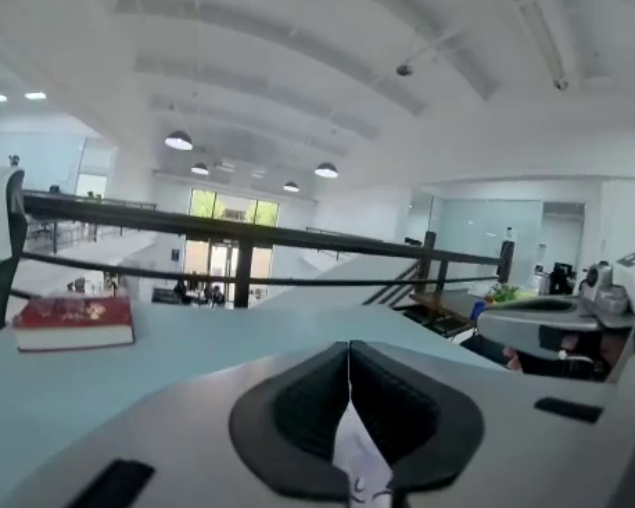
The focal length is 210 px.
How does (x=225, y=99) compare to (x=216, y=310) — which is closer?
(x=216, y=310)

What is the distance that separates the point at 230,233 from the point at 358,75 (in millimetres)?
3749

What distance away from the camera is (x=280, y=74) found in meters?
3.17

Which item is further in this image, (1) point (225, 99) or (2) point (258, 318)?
(1) point (225, 99)

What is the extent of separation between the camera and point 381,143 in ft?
15.12

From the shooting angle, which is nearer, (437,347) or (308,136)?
(437,347)

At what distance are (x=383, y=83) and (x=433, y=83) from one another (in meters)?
0.88

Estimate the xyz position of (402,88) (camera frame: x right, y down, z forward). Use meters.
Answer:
(1.462, -3.033, 2.949)

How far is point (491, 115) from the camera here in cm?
226.2

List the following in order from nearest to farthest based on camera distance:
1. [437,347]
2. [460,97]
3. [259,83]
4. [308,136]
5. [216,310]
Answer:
[437,347]
[216,310]
[460,97]
[259,83]
[308,136]

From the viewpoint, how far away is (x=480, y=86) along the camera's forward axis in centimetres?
202.6

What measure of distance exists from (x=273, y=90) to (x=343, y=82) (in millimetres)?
1474

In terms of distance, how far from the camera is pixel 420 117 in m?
3.54

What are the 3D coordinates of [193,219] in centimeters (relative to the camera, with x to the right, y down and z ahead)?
(-46.4, -12.2, 73.1)

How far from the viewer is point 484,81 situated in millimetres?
1938

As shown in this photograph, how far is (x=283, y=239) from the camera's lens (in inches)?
34.59

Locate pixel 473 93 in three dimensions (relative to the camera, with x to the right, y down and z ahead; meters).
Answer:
(2.547, -2.735, 2.360)

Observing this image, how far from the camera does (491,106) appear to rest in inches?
87.25

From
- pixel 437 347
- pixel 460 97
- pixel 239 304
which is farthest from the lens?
pixel 460 97

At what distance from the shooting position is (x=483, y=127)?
2.44 m

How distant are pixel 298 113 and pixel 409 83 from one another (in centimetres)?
253.4

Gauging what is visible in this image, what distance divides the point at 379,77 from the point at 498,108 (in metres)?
2.08

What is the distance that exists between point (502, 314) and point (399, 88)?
4411 mm
